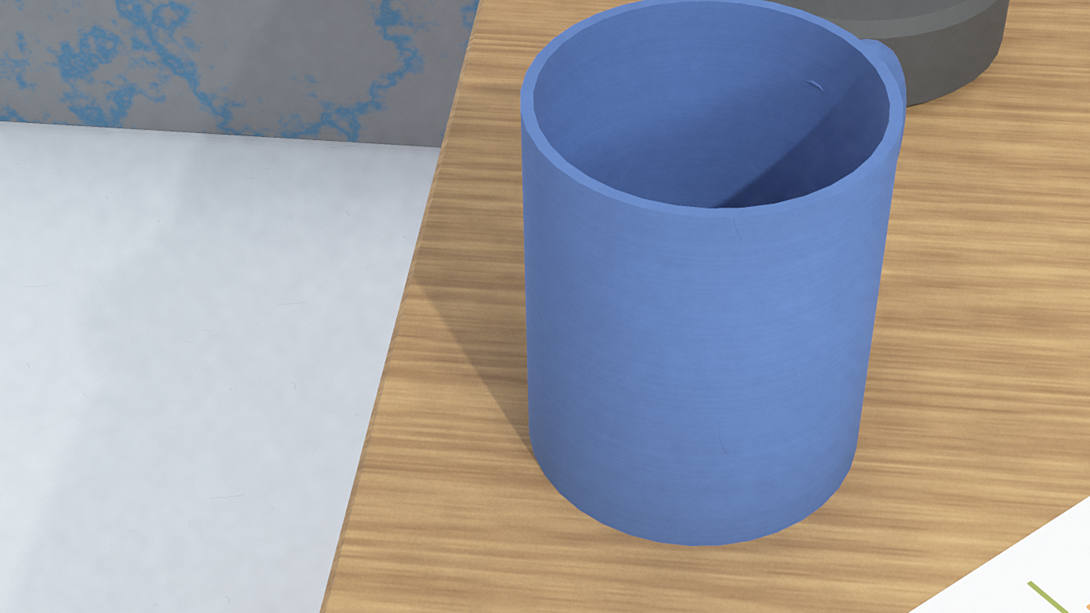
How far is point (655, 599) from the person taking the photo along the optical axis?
0.452 metres

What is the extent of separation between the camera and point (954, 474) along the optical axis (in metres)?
0.481

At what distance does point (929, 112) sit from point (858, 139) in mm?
156

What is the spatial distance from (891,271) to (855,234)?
13.2cm

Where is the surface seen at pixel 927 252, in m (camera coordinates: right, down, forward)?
(0.113, -0.016, 0.548)

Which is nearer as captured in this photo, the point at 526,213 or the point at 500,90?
the point at 526,213

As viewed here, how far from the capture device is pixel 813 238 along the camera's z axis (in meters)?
0.405

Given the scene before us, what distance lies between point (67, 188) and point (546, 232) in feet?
4.567

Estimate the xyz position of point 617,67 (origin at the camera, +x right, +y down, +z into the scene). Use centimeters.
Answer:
(1.8, -6.0, 46.3)

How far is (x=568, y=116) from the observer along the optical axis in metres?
0.460

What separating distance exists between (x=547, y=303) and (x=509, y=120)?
0.171 metres

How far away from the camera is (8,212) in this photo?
1714mm

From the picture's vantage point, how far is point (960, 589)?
453 mm

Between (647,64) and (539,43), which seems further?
(539,43)

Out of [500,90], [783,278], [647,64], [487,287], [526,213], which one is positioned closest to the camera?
[783,278]

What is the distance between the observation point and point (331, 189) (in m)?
1.734

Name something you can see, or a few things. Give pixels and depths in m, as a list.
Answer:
- mug (695, 309): 0.412 m

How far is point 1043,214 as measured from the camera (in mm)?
560
